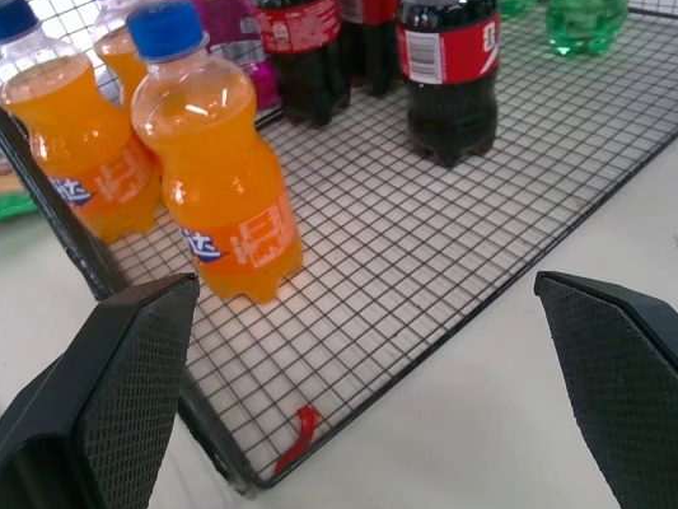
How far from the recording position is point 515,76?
405mm

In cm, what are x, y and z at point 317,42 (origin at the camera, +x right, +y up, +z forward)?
(-1.5, 14.8, 34.2)

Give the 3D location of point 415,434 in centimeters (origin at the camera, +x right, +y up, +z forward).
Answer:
(3.3, -7.8, 21.9)

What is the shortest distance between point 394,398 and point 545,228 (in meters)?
0.135

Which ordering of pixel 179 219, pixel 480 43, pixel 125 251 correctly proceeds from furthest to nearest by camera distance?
1. pixel 125 251
2. pixel 480 43
3. pixel 179 219

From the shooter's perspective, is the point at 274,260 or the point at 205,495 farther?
the point at 274,260

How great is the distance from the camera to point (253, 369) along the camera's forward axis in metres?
0.258

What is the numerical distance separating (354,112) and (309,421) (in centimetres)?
26.1

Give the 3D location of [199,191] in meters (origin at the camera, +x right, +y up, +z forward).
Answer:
(-0.065, 0.029, 0.228)

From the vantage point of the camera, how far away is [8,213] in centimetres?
36.2

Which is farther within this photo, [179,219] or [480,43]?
[480,43]

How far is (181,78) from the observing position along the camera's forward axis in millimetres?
201

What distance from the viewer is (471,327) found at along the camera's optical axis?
0.251 m

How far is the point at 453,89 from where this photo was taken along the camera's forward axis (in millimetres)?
295

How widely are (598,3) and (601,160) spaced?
14.4 cm

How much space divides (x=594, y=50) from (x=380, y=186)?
0.737ft

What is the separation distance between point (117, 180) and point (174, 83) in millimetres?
127

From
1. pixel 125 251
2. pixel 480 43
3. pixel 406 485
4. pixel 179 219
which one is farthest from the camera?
pixel 125 251

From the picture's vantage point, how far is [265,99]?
42.0cm

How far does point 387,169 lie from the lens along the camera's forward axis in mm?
350

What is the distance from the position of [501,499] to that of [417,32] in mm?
236

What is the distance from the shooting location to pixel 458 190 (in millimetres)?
323
